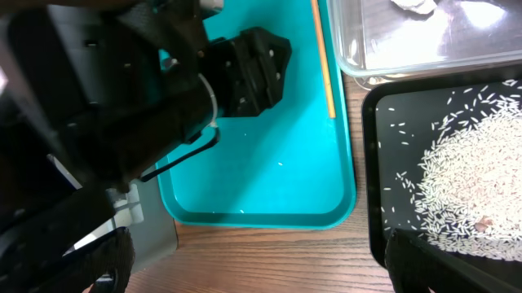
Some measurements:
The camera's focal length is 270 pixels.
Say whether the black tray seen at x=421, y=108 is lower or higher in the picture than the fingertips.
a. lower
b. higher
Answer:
b
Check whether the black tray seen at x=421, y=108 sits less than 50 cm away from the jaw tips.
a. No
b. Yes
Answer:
b
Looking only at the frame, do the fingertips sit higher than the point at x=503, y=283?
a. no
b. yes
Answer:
b
